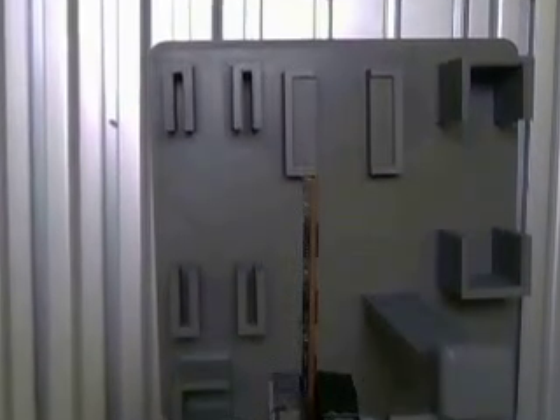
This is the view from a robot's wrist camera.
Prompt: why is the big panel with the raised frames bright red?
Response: it's not red, it's grey

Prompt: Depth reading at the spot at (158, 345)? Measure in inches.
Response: about 15.4 inches

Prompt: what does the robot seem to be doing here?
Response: moving a thin strip over a fixture board

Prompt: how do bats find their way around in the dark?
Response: most of them use echolocation, making sounds and listening for the echoes.

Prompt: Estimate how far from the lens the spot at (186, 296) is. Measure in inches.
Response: about 15.0 inches

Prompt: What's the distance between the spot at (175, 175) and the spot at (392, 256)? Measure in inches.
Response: about 5.1 inches

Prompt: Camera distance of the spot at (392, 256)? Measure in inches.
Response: about 15.6 inches

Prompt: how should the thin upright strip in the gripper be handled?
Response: gently, without bending it

